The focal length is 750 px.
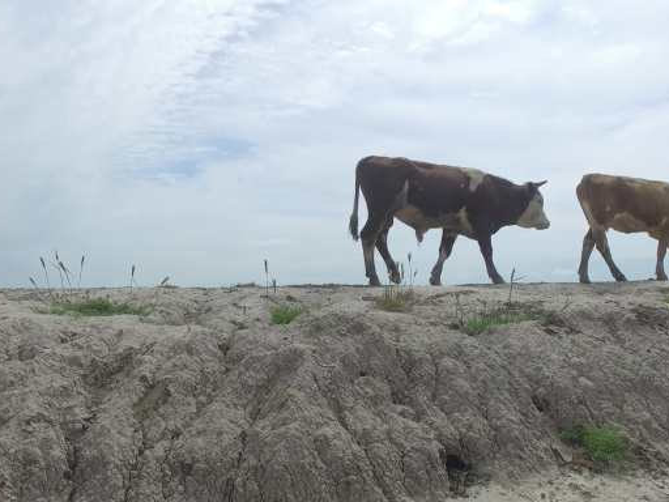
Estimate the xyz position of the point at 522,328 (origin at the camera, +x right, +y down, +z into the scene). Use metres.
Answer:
(1.64, 0.68, 6.65)

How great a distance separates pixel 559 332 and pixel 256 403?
2.93 meters

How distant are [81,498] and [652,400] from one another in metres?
4.33

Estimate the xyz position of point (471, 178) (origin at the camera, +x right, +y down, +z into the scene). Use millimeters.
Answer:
(2278, -1212, 12696)

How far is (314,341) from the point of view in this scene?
19.5ft

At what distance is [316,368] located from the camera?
557 cm

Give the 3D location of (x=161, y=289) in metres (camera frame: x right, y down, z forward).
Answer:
(-2.00, 0.44, 8.64)

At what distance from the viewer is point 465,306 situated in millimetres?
7534

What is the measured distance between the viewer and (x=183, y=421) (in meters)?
5.14

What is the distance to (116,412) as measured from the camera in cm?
512

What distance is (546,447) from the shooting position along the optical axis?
5.47 meters

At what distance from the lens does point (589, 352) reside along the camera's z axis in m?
6.41

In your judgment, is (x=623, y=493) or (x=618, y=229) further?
(x=618, y=229)

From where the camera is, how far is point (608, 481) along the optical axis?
205 inches

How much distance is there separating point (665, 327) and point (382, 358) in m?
2.97

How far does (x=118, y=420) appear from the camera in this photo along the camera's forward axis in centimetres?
506

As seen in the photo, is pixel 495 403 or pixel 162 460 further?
pixel 495 403

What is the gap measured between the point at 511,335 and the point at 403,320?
3.08 ft

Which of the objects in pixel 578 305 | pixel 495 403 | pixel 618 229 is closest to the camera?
pixel 495 403

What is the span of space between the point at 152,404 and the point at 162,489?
2.51 ft

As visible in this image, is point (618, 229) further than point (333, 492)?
Yes

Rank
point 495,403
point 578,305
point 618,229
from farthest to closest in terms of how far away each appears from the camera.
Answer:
point 618,229
point 578,305
point 495,403

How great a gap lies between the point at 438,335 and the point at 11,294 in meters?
5.39
